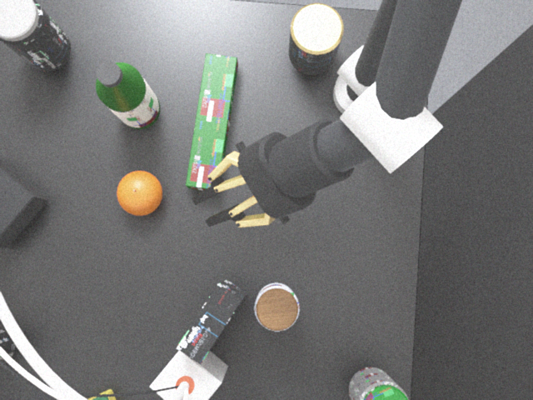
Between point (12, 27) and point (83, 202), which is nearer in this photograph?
point (12, 27)

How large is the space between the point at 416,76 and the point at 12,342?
73.3 cm

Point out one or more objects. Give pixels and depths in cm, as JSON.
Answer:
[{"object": "box", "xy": [211, 119], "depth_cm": 95.5}, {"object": "can", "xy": [315, 38], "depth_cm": 89.3}]

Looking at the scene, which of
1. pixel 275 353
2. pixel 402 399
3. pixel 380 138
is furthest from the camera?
pixel 275 353

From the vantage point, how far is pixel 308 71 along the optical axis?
38.46 inches

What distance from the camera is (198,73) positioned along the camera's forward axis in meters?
1.002

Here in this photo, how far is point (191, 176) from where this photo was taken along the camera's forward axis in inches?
37.30

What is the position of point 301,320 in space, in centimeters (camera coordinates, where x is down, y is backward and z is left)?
(18.1, -96.7, -5.2)

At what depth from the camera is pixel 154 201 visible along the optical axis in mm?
937

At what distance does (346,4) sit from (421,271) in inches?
32.76

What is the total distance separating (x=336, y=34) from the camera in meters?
0.893

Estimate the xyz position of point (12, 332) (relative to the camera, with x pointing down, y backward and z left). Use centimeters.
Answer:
(14.8, -71.8, 28.4)

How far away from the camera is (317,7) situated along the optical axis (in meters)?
0.897

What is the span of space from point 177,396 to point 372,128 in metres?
0.430

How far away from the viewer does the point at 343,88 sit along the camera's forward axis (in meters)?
0.962

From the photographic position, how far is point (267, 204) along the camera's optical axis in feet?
2.190

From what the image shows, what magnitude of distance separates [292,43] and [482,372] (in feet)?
2.228

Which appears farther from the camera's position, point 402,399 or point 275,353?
point 275,353
